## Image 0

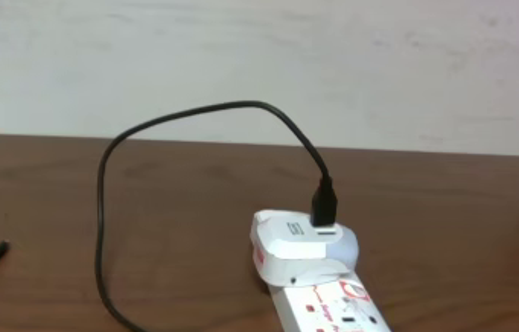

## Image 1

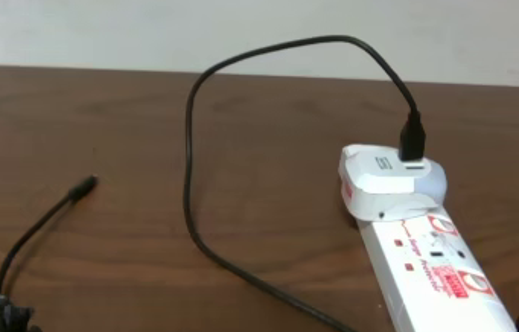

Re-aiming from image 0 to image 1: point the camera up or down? down
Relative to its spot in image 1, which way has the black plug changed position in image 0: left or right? left
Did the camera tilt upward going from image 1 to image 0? yes
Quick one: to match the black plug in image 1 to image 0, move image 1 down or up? down
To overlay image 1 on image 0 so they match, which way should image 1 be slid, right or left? left
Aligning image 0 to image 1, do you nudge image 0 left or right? right
